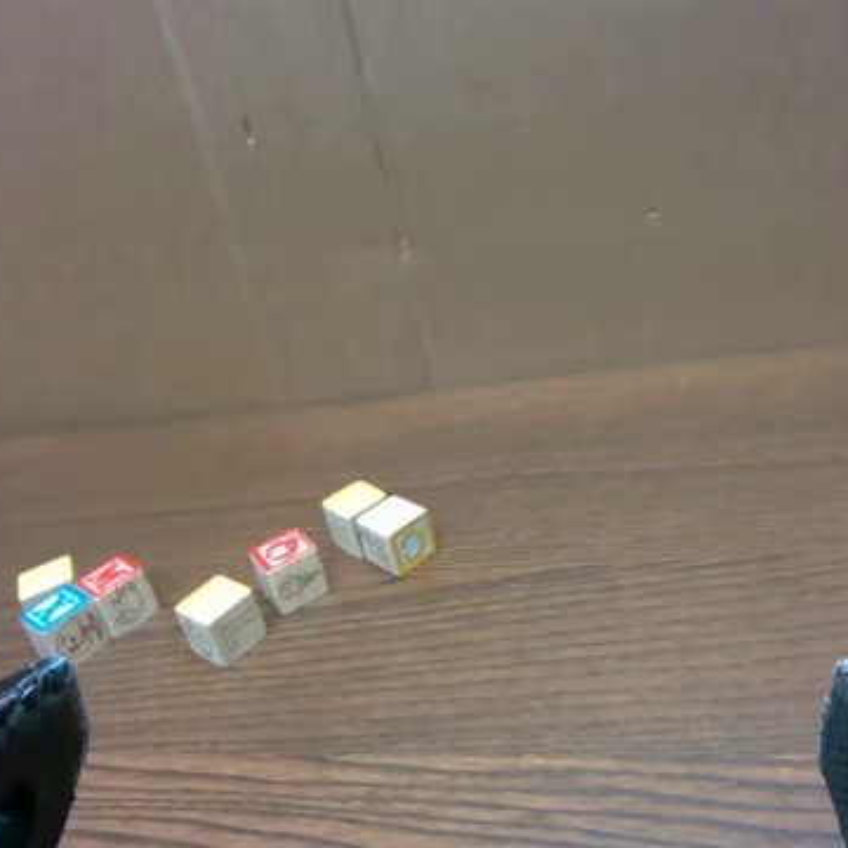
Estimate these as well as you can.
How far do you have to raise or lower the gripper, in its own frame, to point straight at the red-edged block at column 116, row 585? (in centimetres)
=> down: 19.0 cm
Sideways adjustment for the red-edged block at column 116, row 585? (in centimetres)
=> left: 18.7 cm
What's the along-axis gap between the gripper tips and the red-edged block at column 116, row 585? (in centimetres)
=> about 27.6 cm
